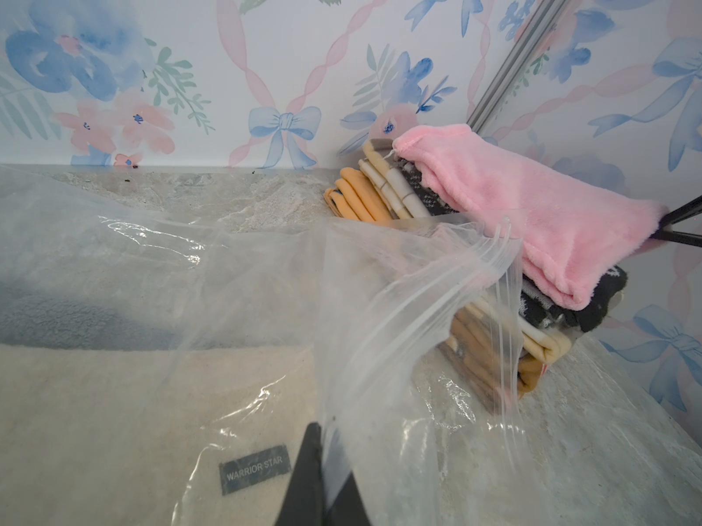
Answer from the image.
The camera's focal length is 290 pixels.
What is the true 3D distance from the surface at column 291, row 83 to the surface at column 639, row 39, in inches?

approximately 24 inches

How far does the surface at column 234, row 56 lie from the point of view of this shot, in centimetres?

approximately 43 centimetres

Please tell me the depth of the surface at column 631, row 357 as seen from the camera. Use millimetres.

approximately 622 millimetres

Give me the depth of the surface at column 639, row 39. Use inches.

approximately 22 inches

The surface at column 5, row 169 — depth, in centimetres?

approximately 34 centimetres

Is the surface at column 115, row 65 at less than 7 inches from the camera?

no

